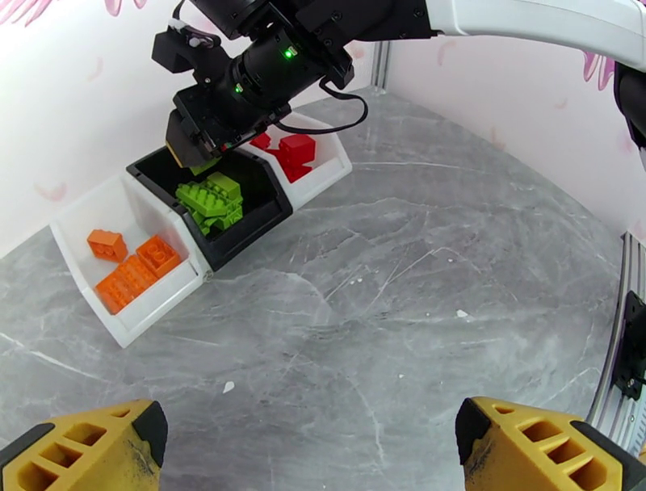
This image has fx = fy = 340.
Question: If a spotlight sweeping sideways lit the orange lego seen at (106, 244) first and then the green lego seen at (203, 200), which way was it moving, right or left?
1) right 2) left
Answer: 1

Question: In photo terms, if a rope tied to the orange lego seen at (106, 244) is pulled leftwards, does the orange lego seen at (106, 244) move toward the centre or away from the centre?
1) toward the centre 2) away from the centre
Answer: 2

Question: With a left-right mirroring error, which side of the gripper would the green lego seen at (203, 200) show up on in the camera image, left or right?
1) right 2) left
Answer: 1

